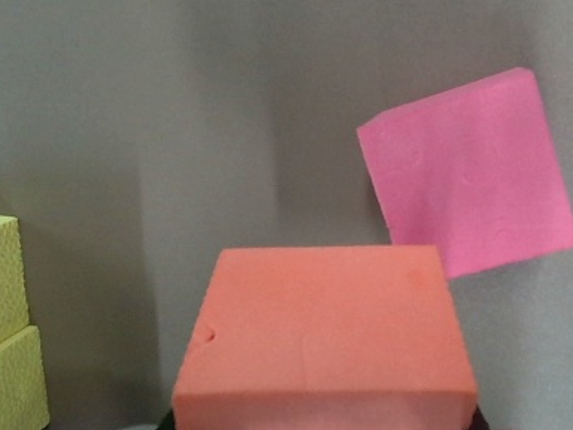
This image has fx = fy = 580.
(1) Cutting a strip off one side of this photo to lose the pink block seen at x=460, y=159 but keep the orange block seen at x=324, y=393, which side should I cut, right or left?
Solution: Right.
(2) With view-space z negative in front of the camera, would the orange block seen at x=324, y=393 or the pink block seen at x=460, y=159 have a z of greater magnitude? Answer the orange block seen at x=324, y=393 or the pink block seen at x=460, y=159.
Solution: The pink block.
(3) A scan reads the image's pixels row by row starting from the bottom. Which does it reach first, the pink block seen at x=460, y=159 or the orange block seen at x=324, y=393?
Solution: The orange block.
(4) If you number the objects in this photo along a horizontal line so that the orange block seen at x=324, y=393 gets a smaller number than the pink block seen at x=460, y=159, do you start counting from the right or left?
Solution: Left.
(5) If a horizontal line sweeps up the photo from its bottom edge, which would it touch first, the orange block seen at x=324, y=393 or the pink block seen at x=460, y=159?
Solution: The orange block.
